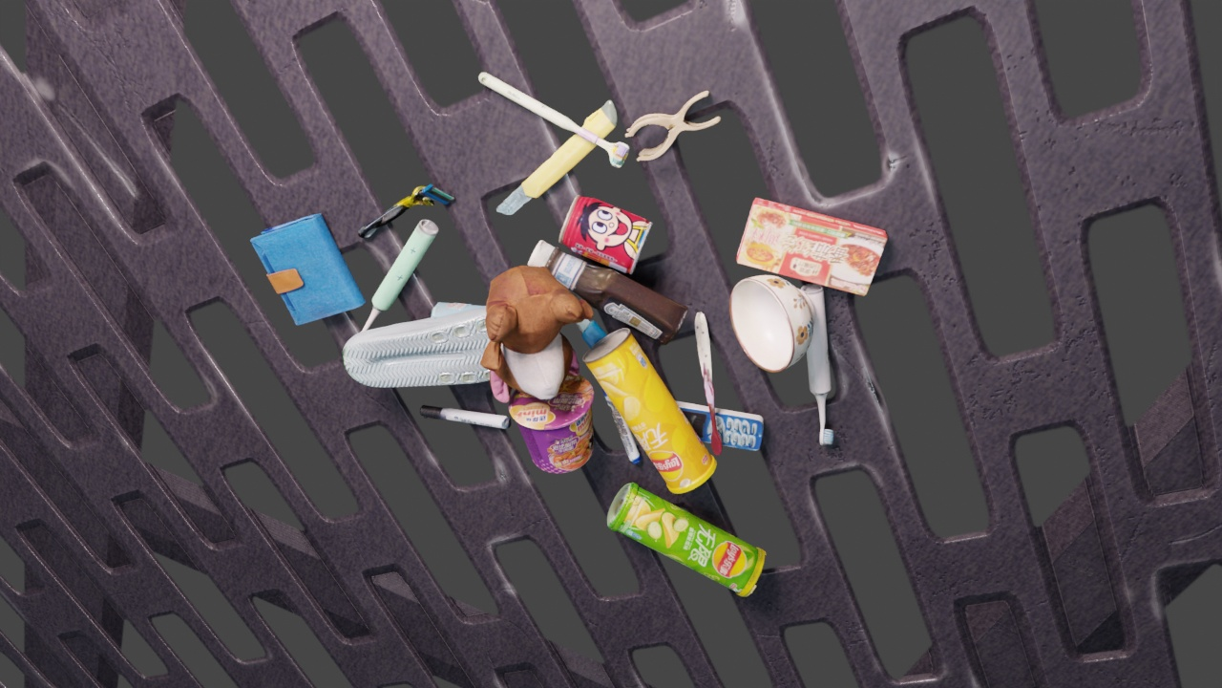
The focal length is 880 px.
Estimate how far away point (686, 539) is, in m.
1.172
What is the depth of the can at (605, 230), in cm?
101.3
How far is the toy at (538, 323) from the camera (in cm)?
104.1
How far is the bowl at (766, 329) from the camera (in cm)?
101.2
